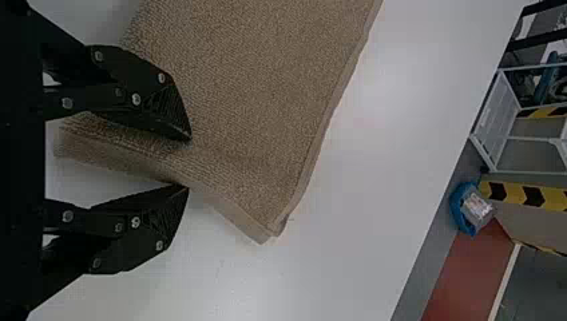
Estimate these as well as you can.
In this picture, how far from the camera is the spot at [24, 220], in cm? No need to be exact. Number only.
9
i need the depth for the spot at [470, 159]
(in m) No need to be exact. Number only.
1.89
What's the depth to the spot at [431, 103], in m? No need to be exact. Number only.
0.34
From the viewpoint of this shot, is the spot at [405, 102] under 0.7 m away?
yes
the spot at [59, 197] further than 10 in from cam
no
